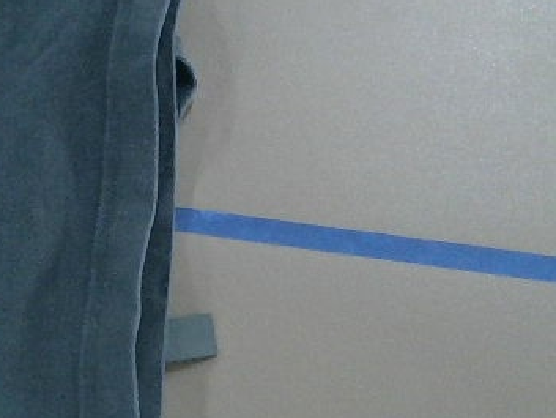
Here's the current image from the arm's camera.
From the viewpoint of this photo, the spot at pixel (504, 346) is 26.8 cm away.
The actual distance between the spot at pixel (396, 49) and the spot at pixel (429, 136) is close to 3.9 cm.
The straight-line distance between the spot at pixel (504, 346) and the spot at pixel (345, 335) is 5.7 cm.
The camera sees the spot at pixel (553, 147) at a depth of 28.7 cm.
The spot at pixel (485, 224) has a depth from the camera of 28.0 cm.
